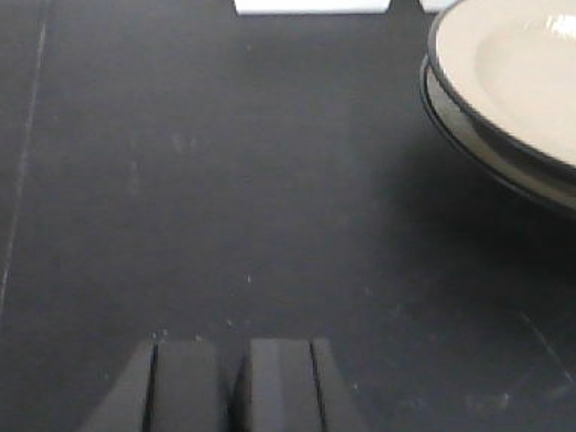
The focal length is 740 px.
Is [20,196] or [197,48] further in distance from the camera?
[197,48]

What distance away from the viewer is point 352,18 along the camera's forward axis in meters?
0.626

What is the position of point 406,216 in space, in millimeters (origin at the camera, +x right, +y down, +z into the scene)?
(72, 0, 459)

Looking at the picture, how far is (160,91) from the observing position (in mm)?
528

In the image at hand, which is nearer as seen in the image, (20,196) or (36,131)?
(20,196)

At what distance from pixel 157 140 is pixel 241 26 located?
16.3 cm

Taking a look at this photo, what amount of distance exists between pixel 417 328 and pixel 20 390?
0.201 metres

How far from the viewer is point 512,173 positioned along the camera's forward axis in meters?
0.422

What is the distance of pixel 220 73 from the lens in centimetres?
55.1

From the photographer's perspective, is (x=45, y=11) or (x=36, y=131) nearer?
(x=36, y=131)

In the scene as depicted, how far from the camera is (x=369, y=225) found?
1.473 ft

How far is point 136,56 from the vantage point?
55.8 centimetres

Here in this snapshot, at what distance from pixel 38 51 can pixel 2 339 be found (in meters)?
0.265

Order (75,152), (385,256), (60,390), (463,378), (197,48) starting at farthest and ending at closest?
(197,48)
(75,152)
(385,256)
(463,378)
(60,390)

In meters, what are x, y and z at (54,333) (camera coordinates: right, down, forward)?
(-0.118, 0.059, 0.371)

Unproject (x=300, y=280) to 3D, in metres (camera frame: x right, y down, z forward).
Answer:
(0.006, 0.036, 0.412)

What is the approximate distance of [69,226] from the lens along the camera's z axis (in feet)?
1.395

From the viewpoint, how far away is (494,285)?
42.5 cm

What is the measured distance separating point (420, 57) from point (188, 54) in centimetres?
18.1

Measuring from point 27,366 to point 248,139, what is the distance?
0.213 metres

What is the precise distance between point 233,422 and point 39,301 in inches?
12.26

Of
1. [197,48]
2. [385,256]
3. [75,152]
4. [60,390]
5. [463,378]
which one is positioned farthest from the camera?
[197,48]

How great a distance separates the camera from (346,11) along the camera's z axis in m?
0.632
